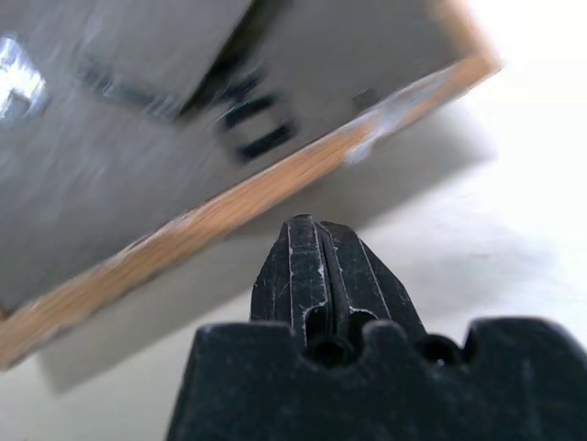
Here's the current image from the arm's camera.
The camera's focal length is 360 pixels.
How far away from the viewer does point x=373, y=199 sit?
Answer: Roughly 0.139 metres.
In three-dimensional space, how far apart are point x=316, y=257 and point x=89, y=175?
Answer: Roughly 0.097 metres.
Looking at this photo, what's the depth of point x=503, y=157?
Answer: Roughly 0.148 metres.
How much further away from here is point x=60, y=112 than point x=316, y=257?
Answer: Roughly 0.056 metres.
Could you estimate how far point x=89, y=175 is from the camera?
Answer: Roughly 0.130 metres.
Estimate the camera's range to point x=55, y=205.
Answer: Roughly 0.119 metres.
What's the depth to point x=280, y=103?
Answer: Roughly 0.124 metres.
Please estimate how far point x=373, y=199 lies from point x=60, y=112.
Answer: Roughly 0.123 metres.
